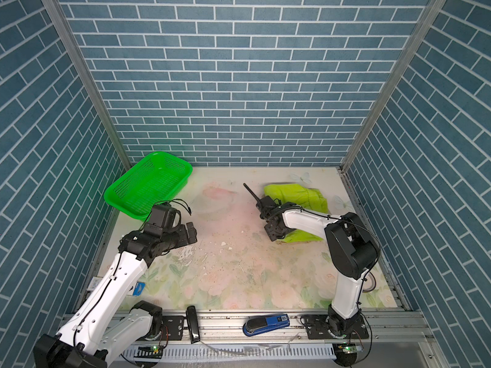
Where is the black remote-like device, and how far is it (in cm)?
(191, 317), 75.0 cm
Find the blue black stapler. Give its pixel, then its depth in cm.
(256, 324), 71.2 cm
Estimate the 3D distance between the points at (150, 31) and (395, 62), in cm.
92.0
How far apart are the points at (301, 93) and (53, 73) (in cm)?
91.6
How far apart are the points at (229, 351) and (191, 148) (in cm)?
89.4
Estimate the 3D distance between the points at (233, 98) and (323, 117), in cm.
43.2
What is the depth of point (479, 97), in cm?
60.5
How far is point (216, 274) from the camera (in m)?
0.87
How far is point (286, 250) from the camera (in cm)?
93.8
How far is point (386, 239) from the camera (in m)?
0.96
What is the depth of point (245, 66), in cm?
87.7
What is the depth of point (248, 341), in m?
0.73
